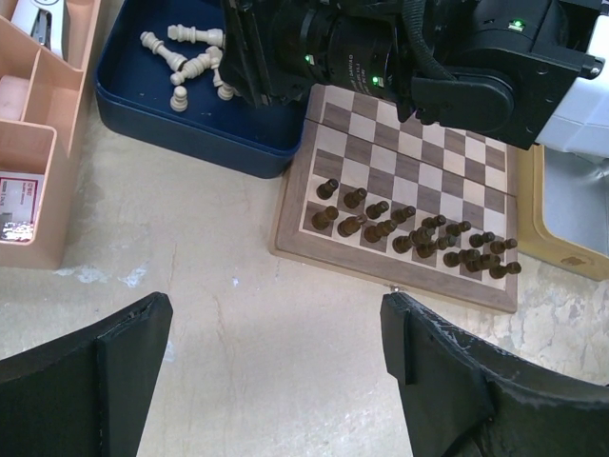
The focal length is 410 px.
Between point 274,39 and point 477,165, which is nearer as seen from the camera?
point 274,39

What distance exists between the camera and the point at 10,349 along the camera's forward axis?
307 mm

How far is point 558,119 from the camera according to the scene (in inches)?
8.73

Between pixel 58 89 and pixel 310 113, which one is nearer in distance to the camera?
pixel 58 89

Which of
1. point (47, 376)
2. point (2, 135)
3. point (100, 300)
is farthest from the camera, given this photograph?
point (100, 300)

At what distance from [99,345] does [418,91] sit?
207 mm

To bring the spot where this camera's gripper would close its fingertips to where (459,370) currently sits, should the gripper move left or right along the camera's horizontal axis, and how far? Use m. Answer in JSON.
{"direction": "right", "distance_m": 0.041}

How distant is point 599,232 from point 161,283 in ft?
1.924

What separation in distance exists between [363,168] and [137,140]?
0.228 meters

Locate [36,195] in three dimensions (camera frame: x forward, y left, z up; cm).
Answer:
(32.4, 21.5, 2.6)

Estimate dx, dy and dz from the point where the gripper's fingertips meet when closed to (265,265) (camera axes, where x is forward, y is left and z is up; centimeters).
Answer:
(24.8, 3.0, -0.9)

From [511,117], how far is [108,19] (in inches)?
15.31

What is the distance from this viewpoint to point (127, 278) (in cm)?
35.0

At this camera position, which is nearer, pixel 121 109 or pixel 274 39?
pixel 274 39

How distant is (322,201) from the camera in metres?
0.408

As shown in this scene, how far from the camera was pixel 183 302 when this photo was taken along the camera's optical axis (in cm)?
36.1

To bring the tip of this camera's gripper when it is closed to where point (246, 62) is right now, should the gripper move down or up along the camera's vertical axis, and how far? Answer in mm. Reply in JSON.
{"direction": "up", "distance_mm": 157}

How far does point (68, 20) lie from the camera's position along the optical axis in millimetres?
350

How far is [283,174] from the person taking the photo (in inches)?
16.54

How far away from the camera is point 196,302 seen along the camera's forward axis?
36.5cm

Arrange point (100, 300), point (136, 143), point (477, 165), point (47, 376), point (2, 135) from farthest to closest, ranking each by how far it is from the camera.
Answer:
point (477, 165) > point (136, 143) > point (100, 300) > point (2, 135) > point (47, 376)

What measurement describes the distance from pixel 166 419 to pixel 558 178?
1.908 feet

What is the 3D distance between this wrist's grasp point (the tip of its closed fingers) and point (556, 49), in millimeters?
185

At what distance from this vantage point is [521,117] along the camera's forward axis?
0.227m

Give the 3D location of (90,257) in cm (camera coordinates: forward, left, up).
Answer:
(34.4, 18.2, -2.5)

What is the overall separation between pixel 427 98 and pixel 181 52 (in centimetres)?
29.7

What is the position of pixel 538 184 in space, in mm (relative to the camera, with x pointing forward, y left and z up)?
(486, -278, 53)
